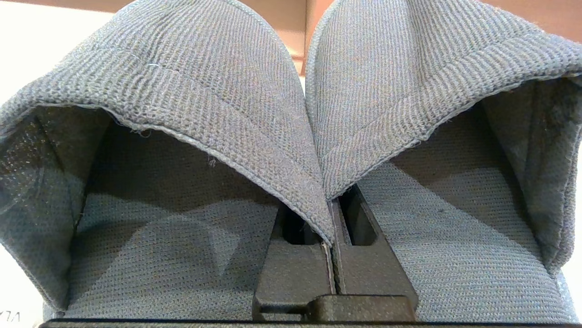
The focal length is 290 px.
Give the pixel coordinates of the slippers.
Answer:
[218, 82]

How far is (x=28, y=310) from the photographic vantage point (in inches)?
13.96
